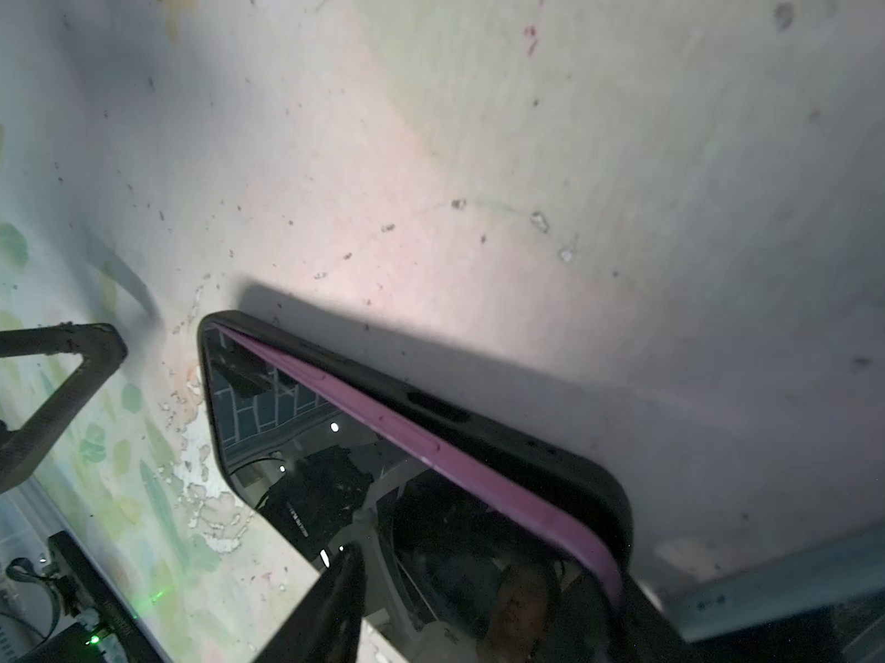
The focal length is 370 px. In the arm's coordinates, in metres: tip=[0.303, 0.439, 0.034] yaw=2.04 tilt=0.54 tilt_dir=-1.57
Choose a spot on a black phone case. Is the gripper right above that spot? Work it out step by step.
Black phone case: at (506, 424)
Where the gripper would land: (464, 556)
Error right in the image ~ 0.005 m
Error up in the image ~ 0.029 m
Image right, in the arm's axes = (cos(yaw), sin(yaw)) = (cos(2.04), sin(2.04)) = (-0.452, 0.892)
Image up, in the arm's axes = (-sin(yaw), cos(yaw)) = (-0.892, -0.452)
Move = error right * image right + error up * image up = 0.005 * (-0.452, 0.892) + 0.029 * (-0.892, -0.452) = (-0.028, -0.009) m
Goal = tip + move = (0.303, 0.439) + (-0.028, -0.009) = (0.275, 0.430) m
Length of the move = sqrt((-0.028)**2 + (-0.009)**2) = 0.029 m
Lined up (within 0.02 m)? 0.029 >= 0.02, so no
